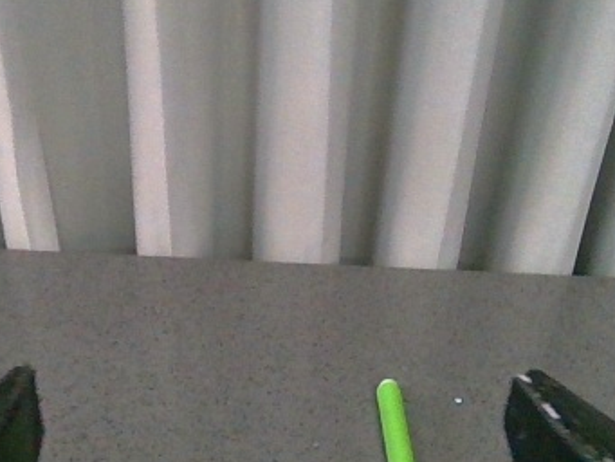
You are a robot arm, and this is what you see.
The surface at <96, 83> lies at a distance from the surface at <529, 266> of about 16.1 inches.
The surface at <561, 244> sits 25.5 inches from the camera.
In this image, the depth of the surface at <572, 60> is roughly 22.6 inches.
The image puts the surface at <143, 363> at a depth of 20.1 inches.
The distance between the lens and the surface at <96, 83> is 23.3 inches.
